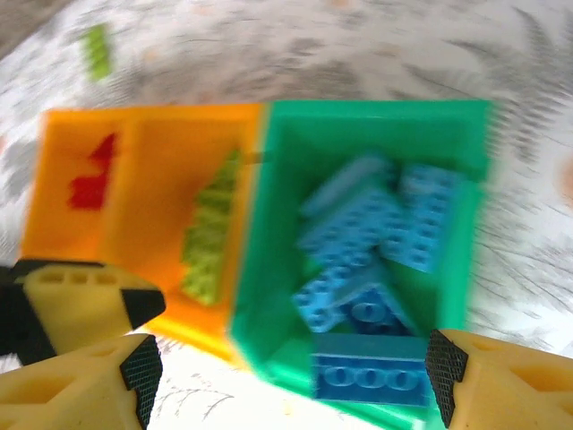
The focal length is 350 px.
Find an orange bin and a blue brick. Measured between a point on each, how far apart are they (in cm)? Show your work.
Orange bin: pixel (170, 148), depth ~ 27.2 cm
Blue brick: pixel (356, 367), depth ~ 18.3 cm
Gap across the image ~ 18.4 cm
Depth gap = 27.2 - 18.3 = 8.9 cm
Total distance = sqrt(gap across the image**2 + depth gap**2) = sqrt(18.4**2 + 8.9**2) = 20.4 cm
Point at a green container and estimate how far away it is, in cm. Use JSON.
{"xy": [313, 136], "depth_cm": 21.9}
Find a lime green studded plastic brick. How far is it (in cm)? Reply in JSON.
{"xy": [96, 48], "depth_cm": 43.1}
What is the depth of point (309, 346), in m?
0.243
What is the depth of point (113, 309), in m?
0.179
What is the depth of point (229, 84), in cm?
32.6
